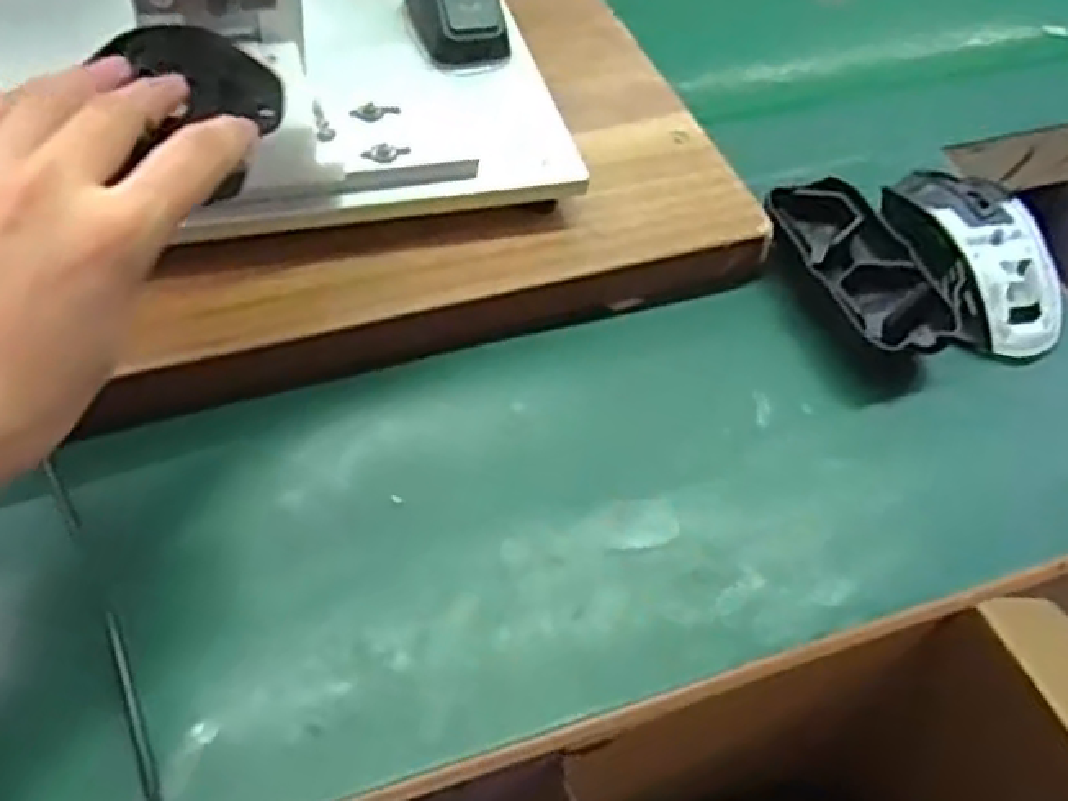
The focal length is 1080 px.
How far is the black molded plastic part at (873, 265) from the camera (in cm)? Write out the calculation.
Edge pixels: (790, 186), (931, 353)
Actual size ≈ 10.7 cm
Apparent size = √((931 - 790)² + (353 - 186)²) = 219 px
Depth = focal length · actual size / apparent size = 1080 · 10.7 / 219 = 52.8 cm
